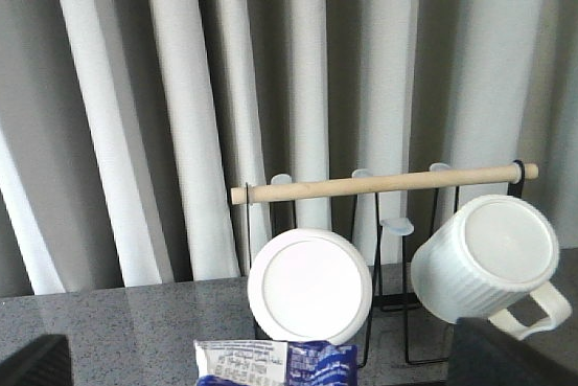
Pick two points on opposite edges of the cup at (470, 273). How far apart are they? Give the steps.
Actual size ≈ 11.2 cm
Edge pixels: (413, 285), (559, 256)
Apparent size = sqrt((559 - 413)^2 + (285 - 256)^2) = 149 px
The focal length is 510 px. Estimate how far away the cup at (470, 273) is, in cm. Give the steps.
Distance = focal length * actual size / apparent size = 510 * 11.2 / 149 = 38.3 cm
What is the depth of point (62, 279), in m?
0.597
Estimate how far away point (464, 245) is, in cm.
35.8
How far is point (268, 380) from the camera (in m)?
0.194
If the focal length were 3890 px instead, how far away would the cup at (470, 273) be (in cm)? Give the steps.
Distance = focal length * actual size / apparent size = 3890 * 11.2 / 149 = 292.4 cm
